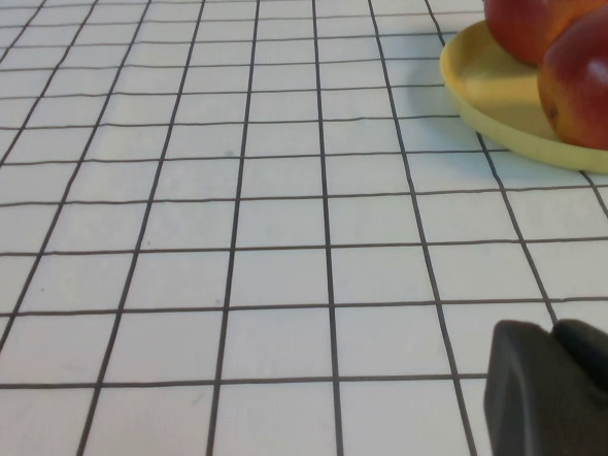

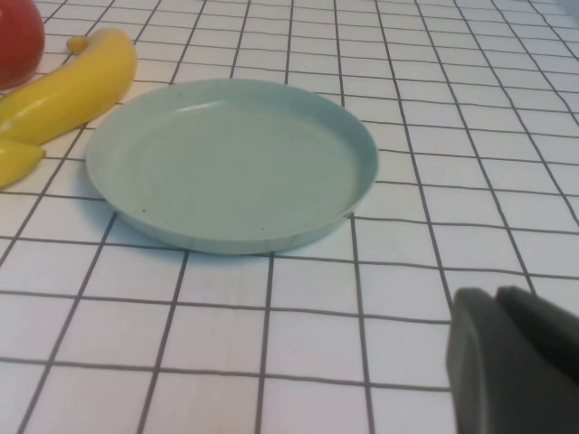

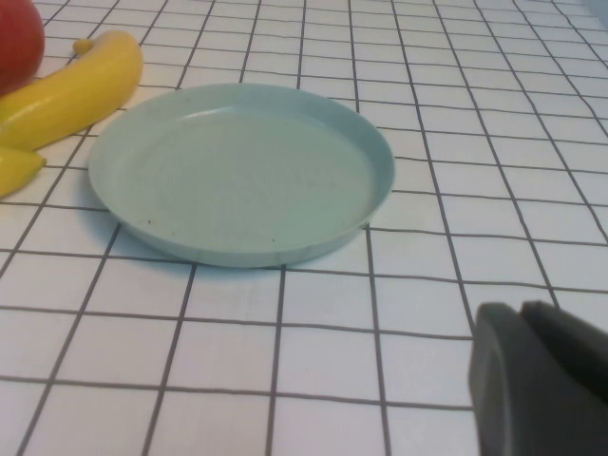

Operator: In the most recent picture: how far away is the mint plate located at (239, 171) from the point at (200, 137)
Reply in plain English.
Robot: The distance is about 0.049 metres.
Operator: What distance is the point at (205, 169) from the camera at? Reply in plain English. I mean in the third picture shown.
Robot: It's roughly 0.381 metres from the lens.
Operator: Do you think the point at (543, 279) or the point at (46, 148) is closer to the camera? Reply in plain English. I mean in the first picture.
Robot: Looks like the point at (543, 279).
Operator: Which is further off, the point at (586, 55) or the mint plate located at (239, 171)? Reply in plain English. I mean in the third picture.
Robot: The point at (586, 55), it's more distant.
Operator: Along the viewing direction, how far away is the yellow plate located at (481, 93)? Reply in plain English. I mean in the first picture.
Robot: Estimated at 0.422 metres.
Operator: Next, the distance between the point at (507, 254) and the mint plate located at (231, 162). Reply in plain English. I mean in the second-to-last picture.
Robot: Looks like 0.189 metres.
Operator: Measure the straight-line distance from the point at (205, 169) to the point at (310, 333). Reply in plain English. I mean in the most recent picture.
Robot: That's roughly 0.149 metres.
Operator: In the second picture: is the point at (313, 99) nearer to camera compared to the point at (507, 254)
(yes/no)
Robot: no
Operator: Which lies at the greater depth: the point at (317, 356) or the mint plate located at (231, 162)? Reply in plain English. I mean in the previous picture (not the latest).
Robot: The more distant is the mint plate located at (231, 162).
